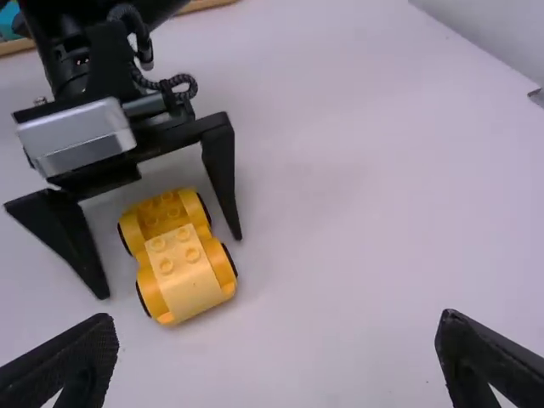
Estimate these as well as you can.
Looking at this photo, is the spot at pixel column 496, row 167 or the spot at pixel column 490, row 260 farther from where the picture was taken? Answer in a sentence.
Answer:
Checking the spot at pixel column 496, row 167 against the spot at pixel column 490, row 260, the farther from the camera turns out to be the spot at pixel column 496, row 167.
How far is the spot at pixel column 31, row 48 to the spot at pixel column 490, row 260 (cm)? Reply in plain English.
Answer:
Straight-line distance, the spot at pixel column 31, row 48 to the spot at pixel column 490, row 260: 52.0 cm.
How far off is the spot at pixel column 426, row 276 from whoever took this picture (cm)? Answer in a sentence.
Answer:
The spot at pixel column 426, row 276 is at a depth of 23.5 cm.
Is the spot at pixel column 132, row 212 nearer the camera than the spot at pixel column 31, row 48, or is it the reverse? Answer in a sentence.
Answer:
When the spot at pixel column 132, row 212 and the spot at pixel column 31, row 48 are compared by distance to the camera, the closer is the spot at pixel column 132, row 212.
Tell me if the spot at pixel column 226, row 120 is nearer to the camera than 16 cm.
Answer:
Nope
